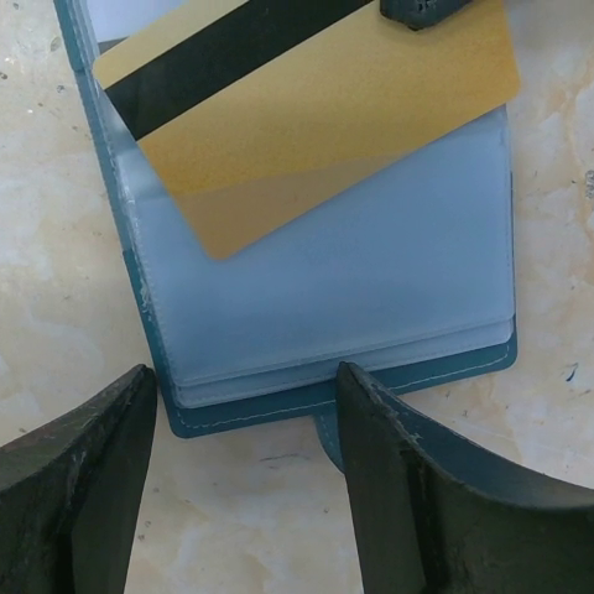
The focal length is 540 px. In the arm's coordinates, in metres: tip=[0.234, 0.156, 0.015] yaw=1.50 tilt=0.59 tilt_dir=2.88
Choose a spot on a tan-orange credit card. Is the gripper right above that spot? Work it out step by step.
Tan-orange credit card: at (275, 93)
Spot straight below the gripper: (244, 374)
Offset right in the picture: about 0.006 m
Offset up in the picture: about 0.072 m
Picture right, in the arm's axes = (cos(yaw), sin(yaw)) = (cos(1.50), sin(1.50)) = (0.071, 0.997)
Picture up, in the arm's axes = (-sin(yaw), cos(yaw)) = (-0.997, 0.071)
Move = offset right * picture right + offset up * picture up = 0.006 * (0.071, 0.997) + 0.072 * (-0.997, 0.071) = (-0.071, 0.011) m
Target = tip + move = (0.234, 0.156) + (-0.071, 0.011) = (0.163, 0.167) m
Length of the move = sqrt((-0.071)^2 + 0.011^2) = 0.072 m
Lined up (within 0.02 m)? 0.072 >= 0.02, so no
